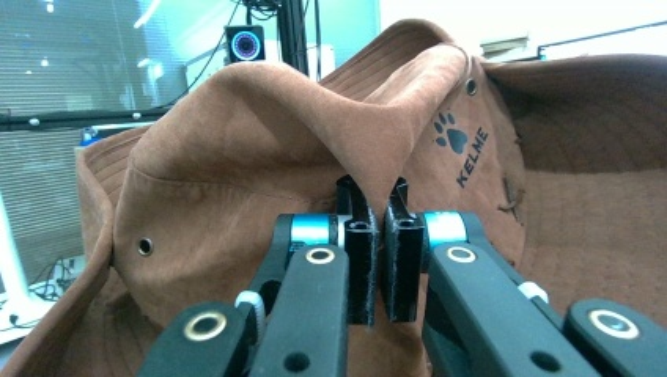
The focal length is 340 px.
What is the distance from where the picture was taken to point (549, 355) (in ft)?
0.158

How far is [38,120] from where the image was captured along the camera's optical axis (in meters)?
0.946

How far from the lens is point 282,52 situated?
4.837ft

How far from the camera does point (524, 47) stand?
2658mm

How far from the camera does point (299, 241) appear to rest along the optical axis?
8.3 cm

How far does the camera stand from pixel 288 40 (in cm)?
144.9

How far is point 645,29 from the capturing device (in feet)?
4.116

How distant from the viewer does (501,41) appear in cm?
278.3

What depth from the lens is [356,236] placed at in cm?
8.3

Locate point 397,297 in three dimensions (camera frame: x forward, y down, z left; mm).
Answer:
(88, 28, -17)
